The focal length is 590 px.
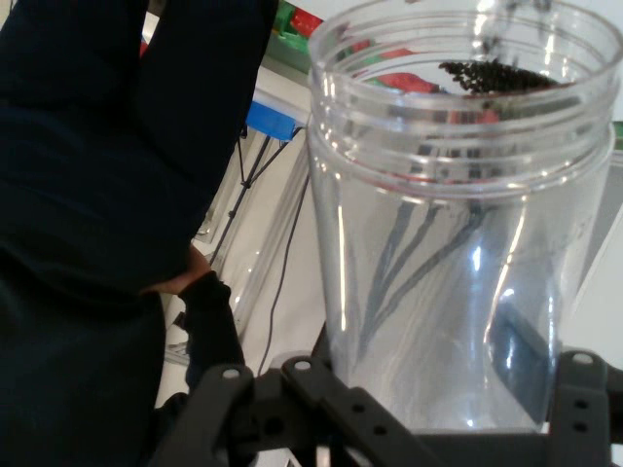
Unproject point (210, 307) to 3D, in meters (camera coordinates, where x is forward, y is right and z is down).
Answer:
(1.067, -0.183, 0.134)

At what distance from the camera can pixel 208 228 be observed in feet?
11.140

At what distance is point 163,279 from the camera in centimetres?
100.0

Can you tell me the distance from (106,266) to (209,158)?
23.2 centimetres

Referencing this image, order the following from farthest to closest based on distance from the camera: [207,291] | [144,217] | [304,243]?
[304,243] → [207,291] → [144,217]

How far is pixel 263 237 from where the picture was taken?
9.358 ft

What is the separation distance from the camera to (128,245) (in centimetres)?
92.2

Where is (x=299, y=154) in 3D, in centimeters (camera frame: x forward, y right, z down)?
(280.8, -5.9, -38.2)

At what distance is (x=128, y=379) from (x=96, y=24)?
0.554 metres

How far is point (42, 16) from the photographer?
77.4 cm

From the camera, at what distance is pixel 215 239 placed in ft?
10.849

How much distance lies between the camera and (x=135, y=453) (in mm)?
986

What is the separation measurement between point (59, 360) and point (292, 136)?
1447 millimetres

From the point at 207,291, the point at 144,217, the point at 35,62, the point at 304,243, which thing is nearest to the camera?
the point at 35,62

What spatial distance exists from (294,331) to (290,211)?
730 millimetres

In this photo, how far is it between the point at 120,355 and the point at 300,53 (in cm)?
67.1

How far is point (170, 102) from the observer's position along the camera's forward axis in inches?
34.76

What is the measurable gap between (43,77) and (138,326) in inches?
16.72

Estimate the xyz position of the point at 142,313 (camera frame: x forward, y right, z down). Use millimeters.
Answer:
(1011, -289, 137)

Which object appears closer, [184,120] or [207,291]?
[184,120]

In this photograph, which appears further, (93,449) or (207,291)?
(207,291)

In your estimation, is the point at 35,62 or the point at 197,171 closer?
the point at 35,62

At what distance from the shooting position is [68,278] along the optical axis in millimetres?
897
